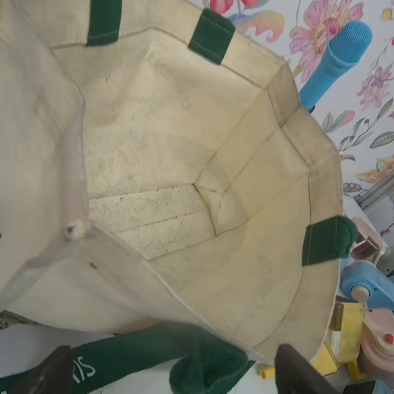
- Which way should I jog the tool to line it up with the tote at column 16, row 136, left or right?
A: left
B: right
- A: left
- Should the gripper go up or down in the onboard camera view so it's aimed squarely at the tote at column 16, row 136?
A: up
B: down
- A: up
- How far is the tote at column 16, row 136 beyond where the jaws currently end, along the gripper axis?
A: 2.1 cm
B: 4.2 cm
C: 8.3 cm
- C: 8.3 cm
